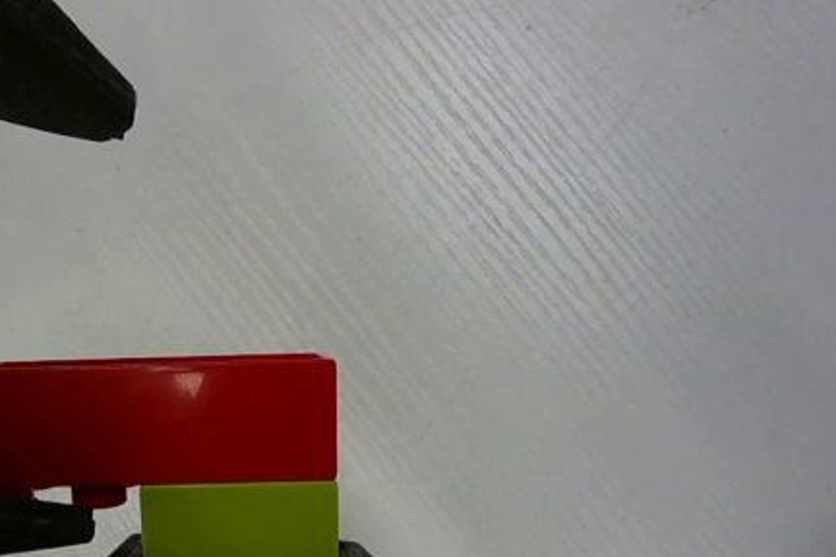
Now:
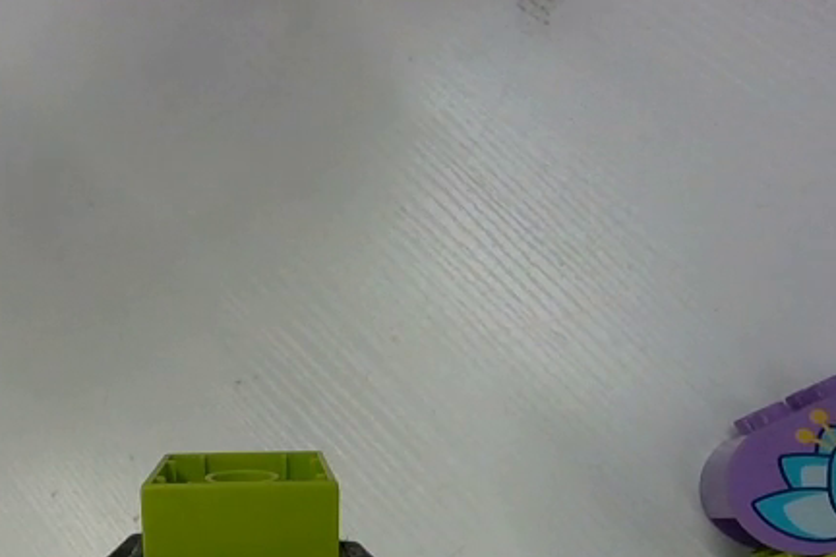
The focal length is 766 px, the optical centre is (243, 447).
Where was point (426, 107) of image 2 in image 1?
[542, 94]
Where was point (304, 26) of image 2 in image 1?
out of view
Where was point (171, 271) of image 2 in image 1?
[208, 264]
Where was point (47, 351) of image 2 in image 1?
[56, 341]
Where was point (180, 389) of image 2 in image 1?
hidden
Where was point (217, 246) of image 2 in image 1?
[266, 240]
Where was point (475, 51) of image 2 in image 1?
[613, 26]
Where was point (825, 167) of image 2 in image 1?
out of view
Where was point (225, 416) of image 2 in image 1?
hidden
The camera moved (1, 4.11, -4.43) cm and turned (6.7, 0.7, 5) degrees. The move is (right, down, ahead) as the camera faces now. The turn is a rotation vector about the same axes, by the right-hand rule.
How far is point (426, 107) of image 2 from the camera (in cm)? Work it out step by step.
Match in image 1: (542, 94)
Lens distortion: small
Without the rotation = (542, 94) rotated by (-6.7, -0.7, -5) degrees = (491, 176)
Shift in y = 176 - 107 = 69 px
Pixels from centre = 176 - 447 = -271 px
Depth = (focal length · move down - pixels from centre · move ahead) / shift = (766 · 4.11 - (-271) · (-4.43)) / 69 = (3148.26 - 1200.53) / 69 = 1947.73 / 69 = 28.2 cm
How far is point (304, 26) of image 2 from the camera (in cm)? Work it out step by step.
Match in image 1: out of view, so can't triangulate
Estimated depth ≈ 30.2 cm
